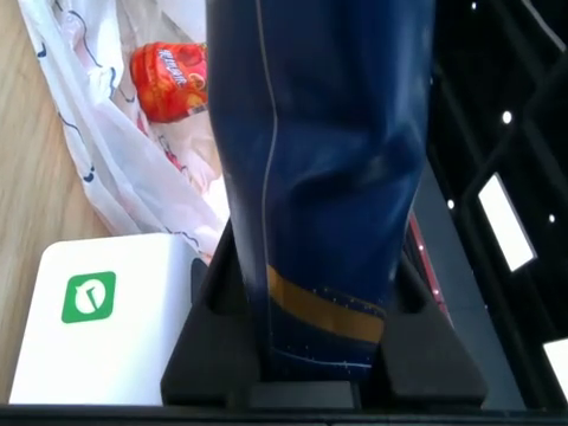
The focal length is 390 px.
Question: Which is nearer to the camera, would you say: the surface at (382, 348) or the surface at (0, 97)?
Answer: The surface at (382, 348).

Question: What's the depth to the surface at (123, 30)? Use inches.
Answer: Approx. 11.6 inches.

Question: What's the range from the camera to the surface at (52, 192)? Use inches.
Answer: Approx. 6.7 inches.

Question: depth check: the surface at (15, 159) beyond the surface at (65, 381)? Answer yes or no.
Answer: Yes.

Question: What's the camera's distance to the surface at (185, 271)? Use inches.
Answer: Approx. 6.0 inches.

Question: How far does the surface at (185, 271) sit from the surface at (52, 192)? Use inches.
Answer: Approx. 2.9 inches.

